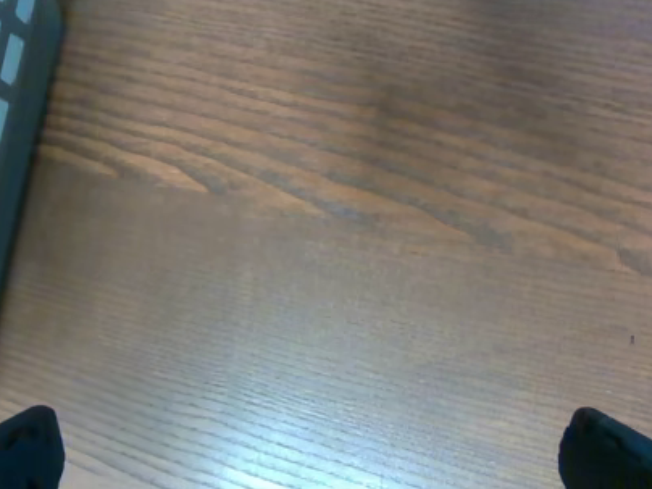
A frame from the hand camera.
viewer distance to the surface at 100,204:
33.2 centimeters
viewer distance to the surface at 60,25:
34.0 centimeters
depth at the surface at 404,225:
31.4 centimeters
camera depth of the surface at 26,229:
33.5 centimeters
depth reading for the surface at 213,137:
33.0 centimeters
